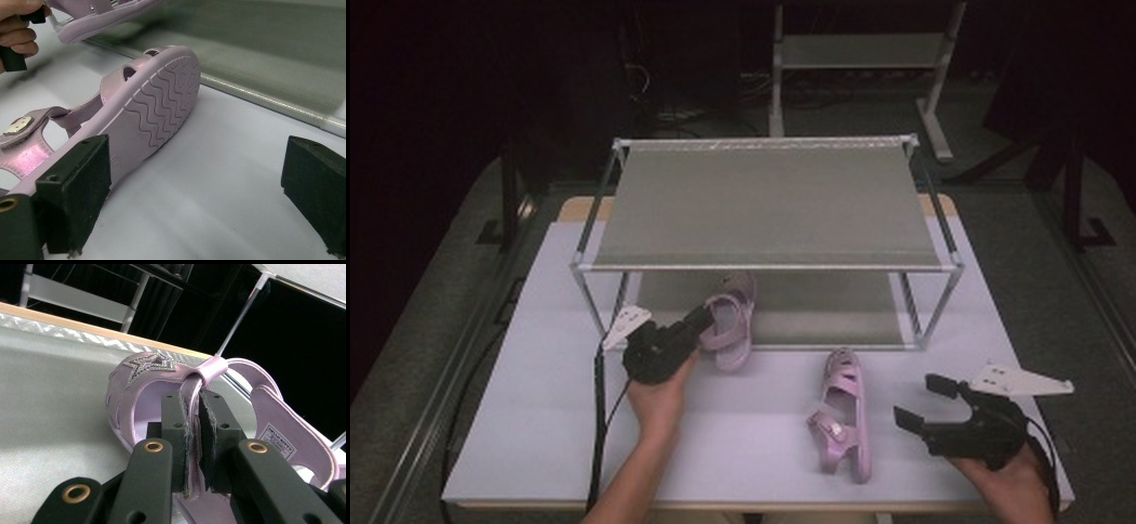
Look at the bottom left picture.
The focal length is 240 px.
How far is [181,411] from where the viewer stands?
0.294 ft

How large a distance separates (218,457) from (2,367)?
0.20 metres

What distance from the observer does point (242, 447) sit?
71 mm

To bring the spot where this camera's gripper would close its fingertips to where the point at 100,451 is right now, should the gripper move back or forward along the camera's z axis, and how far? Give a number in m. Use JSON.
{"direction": "forward", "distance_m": 0.058}

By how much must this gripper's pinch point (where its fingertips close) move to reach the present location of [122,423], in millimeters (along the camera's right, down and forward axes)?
(-38, 10, 28)

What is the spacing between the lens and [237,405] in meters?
0.37

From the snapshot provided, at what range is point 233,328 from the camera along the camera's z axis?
466 millimetres

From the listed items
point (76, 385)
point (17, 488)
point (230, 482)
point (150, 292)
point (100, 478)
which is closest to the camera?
point (230, 482)

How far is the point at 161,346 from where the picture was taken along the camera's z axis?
0.44 meters

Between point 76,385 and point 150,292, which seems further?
point 150,292

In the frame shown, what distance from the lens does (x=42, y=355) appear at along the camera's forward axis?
0.24 meters

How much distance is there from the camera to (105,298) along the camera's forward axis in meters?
1.86

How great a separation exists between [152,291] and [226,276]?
0.60m

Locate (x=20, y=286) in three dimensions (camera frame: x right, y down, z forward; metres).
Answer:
(-0.963, -0.682, 1.461)

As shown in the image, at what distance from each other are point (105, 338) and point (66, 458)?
22.4 centimetres

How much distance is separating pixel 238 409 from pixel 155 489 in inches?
12.63

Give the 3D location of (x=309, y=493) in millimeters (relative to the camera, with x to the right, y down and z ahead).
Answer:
(31, 22, 53)

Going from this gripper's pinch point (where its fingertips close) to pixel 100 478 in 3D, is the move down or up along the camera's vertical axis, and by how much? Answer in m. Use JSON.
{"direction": "down", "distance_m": 0.048}

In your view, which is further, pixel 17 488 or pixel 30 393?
pixel 30 393

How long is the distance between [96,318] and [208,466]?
1986 mm

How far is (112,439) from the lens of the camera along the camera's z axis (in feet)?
0.62

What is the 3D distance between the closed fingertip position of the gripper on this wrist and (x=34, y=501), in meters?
0.10

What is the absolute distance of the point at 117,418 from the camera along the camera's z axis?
149 mm

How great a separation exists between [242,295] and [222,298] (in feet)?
0.42

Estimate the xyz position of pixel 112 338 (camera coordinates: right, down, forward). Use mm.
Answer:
(-91, -84, 354)

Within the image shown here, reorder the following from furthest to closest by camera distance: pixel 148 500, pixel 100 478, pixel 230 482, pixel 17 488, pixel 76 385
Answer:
1. pixel 76 385
2. pixel 100 478
3. pixel 17 488
4. pixel 230 482
5. pixel 148 500

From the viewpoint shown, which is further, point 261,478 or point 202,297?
point 202,297
